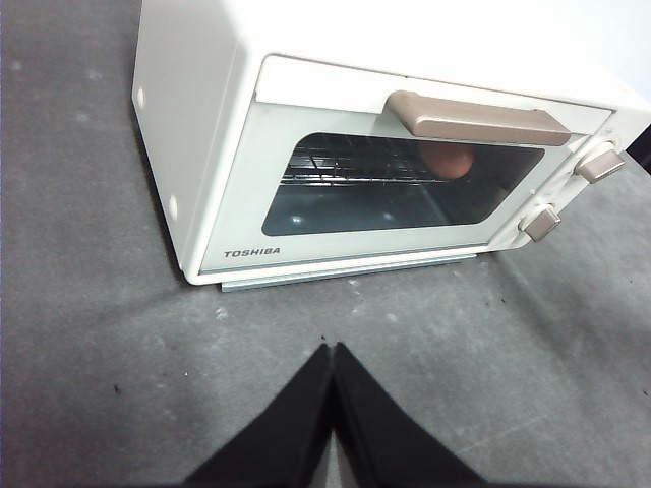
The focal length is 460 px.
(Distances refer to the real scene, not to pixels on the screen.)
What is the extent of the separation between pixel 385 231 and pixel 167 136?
173 millimetres

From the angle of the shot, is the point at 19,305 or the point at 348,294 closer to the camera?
the point at 19,305

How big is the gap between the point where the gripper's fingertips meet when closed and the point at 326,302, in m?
0.259

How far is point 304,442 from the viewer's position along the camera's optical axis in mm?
81

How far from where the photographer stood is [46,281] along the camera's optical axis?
30.2cm

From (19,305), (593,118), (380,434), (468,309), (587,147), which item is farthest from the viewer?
(468,309)

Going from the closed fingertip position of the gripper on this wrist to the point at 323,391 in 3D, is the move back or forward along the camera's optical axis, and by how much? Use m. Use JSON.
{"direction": "back", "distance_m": 0.024}

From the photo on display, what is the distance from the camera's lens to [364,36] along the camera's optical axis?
23.1cm

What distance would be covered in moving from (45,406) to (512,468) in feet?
1.039

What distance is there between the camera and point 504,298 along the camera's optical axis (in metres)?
0.475

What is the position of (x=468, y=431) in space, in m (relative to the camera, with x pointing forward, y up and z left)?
(0.353, -0.142, -0.103)

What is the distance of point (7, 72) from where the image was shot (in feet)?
1.350

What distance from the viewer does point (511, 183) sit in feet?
1.279

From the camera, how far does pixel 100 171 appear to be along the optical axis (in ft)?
1.244

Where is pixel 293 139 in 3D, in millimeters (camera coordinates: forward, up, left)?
(243, 55, 21)

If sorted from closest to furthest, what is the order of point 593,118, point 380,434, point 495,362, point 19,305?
point 380,434 → point 19,305 → point 593,118 → point 495,362

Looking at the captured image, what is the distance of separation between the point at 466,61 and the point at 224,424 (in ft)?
0.853

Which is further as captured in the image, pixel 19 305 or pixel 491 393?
pixel 491 393

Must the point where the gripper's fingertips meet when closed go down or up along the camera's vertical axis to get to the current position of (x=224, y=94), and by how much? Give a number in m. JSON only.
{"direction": "up", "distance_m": 0.101}

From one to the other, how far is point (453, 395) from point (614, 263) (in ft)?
1.261

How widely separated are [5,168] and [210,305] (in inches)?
7.31

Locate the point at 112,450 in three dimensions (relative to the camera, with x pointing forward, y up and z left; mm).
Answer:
(254, -113, 121)

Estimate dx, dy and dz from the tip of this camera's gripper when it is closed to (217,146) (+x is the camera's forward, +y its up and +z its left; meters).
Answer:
(0.111, 0.079, 0.060)

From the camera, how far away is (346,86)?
0.738ft

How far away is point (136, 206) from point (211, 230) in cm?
12.7

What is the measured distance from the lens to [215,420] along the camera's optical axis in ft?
0.939

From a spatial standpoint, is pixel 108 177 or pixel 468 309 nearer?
pixel 108 177
